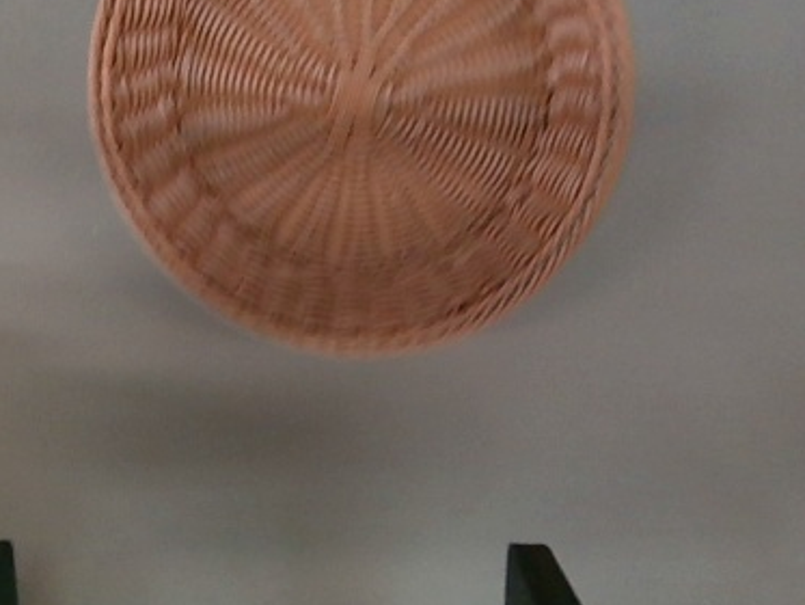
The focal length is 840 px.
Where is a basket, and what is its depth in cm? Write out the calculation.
Location: (361, 76)
Edges: (98, 141), (624, 18)
Apparent span = √((624 − 98)² + (141 − 18)²) = 540 px
Physical span ≈ 28.7 cm
Depth = focal length × physical span ÷ apparent span = 840 × 28.7 ÷ 540 = 44.6 cm
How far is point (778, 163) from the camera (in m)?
0.494
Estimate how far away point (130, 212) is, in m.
0.485
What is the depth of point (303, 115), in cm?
50.2
